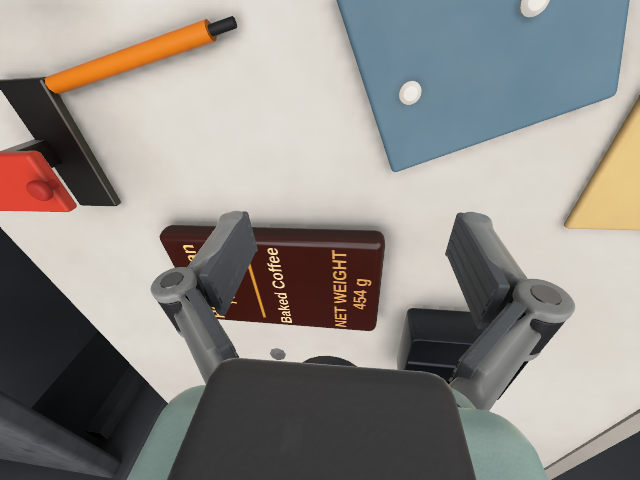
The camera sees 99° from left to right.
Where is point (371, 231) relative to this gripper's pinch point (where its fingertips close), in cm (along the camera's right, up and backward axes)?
(4.1, 0.5, -15.7)

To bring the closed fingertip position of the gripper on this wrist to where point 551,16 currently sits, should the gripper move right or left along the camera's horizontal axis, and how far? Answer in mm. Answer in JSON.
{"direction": "right", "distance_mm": 131}

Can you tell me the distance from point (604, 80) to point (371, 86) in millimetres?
157

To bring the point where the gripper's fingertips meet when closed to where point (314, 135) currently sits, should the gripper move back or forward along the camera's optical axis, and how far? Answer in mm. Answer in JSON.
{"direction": "forward", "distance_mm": 110}

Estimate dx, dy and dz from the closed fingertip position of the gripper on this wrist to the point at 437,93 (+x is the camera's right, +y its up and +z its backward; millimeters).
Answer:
(74, 105, -69)

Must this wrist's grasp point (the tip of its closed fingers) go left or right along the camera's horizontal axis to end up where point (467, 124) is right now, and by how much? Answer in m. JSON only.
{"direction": "right", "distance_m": 0.102}

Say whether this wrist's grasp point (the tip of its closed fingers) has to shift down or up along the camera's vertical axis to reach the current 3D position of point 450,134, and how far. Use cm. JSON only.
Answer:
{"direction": "up", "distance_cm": 8.1}

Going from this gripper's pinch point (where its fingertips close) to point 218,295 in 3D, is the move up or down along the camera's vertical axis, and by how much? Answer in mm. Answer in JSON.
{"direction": "down", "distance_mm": 26}

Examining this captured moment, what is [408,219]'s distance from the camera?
28.7 centimetres

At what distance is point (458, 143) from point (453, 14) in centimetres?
8.6

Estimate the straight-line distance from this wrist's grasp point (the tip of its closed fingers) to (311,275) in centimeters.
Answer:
18.9

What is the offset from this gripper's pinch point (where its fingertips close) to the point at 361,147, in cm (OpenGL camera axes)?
(2.4, 7.9, -11.1)

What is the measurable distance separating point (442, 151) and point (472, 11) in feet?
0.298

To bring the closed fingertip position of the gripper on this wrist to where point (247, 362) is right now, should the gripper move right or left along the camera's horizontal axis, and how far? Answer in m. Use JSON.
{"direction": "left", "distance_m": 0.023}

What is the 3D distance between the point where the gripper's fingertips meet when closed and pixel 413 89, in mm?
136

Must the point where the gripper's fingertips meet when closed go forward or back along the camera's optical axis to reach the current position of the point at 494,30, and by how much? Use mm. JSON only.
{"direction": "forward", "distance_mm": 43}

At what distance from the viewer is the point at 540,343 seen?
86mm

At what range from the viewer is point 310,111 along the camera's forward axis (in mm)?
234

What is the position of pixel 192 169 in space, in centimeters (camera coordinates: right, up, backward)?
(-13.2, 7.3, -28.4)

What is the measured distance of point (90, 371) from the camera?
1.015 meters
